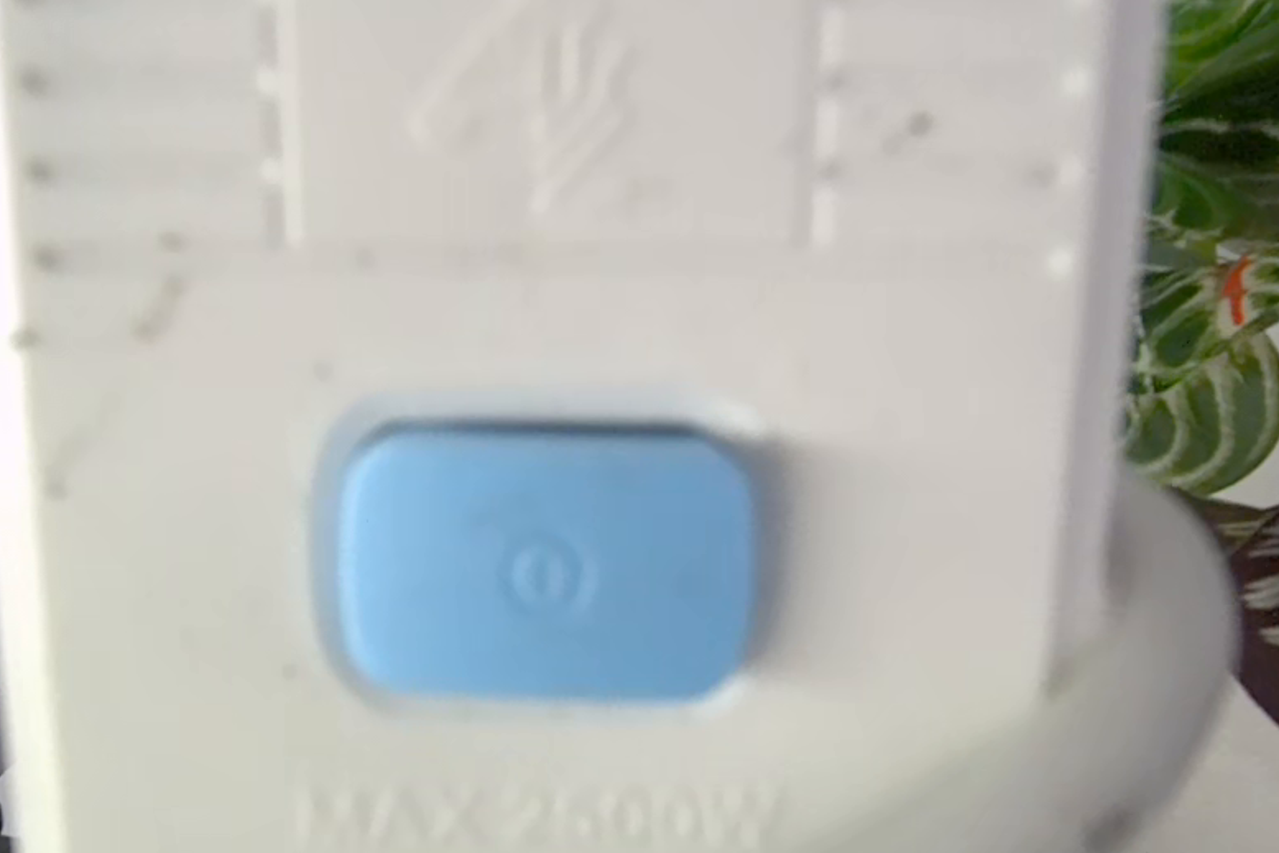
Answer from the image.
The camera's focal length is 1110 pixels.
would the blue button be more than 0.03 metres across no
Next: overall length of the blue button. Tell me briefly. Roughly 0.021 metres at its longest.
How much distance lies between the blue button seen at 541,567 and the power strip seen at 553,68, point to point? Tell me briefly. I get 0.022 metres.
